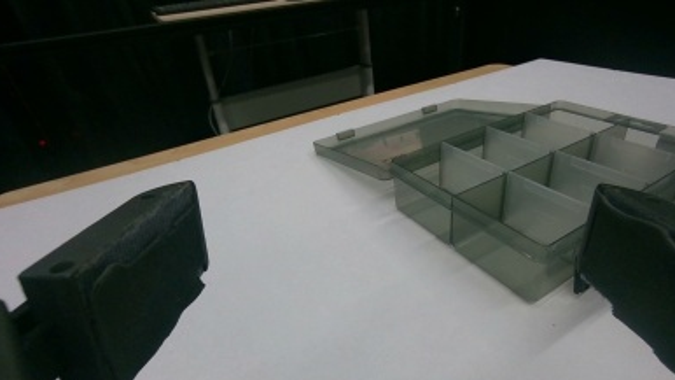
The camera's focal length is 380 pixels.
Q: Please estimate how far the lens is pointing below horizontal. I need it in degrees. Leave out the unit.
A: 28
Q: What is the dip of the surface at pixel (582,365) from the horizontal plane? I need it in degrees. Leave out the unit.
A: 0
